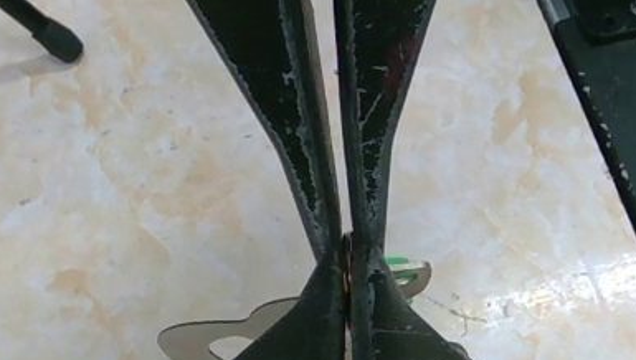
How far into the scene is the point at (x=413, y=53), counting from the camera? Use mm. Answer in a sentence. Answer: The range from the camera to the point at (x=413, y=53) is 117 mm.
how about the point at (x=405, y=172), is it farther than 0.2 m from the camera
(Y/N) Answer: Y.
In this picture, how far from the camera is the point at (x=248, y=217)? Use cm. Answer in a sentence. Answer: The camera sees the point at (x=248, y=217) at a depth of 36.8 cm.
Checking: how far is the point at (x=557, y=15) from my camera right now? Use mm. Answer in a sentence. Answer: Seen from the camera, the point at (x=557, y=15) lies at a depth of 410 mm.
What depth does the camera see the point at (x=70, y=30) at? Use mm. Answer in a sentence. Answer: The depth of the point at (x=70, y=30) is 426 mm.
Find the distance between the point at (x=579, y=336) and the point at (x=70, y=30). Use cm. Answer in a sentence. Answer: The 3D distance between the point at (x=579, y=336) and the point at (x=70, y=30) comes to 32.7 cm.
